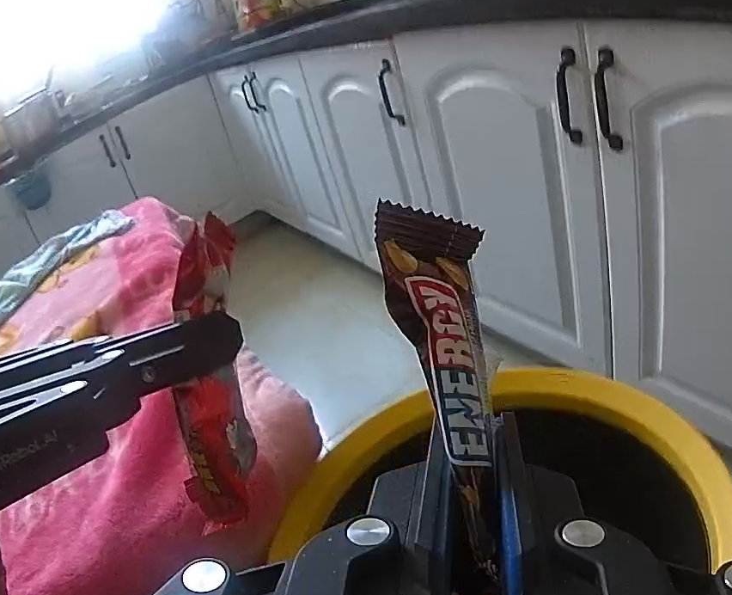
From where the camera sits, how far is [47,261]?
2.519ft

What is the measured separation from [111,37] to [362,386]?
193.5 cm

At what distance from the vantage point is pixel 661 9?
1.294ft

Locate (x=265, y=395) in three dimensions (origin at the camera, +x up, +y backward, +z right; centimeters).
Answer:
(-6.3, -34.1, -6.7)

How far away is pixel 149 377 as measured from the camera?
0.157 m

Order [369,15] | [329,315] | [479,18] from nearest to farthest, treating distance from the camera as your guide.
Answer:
1. [479,18]
2. [369,15]
3. [329,315]

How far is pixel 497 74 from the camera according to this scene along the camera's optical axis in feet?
2.162

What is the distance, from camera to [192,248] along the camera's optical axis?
0.590 feet

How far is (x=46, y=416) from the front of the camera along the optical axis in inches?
4.39

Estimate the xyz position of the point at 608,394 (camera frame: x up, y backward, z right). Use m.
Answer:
(-0.063, -0.307, 0.153)

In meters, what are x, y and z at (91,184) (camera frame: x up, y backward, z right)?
(0.394, -1.691, -1.009)

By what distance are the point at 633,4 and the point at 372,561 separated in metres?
0.545

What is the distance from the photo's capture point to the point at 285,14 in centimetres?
197.5

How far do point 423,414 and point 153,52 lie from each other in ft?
7.548

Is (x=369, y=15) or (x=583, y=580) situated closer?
(x=583, y=580)

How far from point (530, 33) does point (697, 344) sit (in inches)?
18.18

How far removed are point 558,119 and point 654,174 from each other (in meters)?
0.149

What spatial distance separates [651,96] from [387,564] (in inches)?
22.12

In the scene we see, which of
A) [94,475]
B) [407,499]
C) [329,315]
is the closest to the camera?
[407,499]

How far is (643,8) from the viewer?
16.22 inches

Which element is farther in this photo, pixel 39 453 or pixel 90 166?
pixel 90 166

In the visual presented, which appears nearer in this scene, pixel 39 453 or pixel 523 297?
pixel 39 453

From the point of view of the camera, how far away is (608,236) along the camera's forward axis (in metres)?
0.645
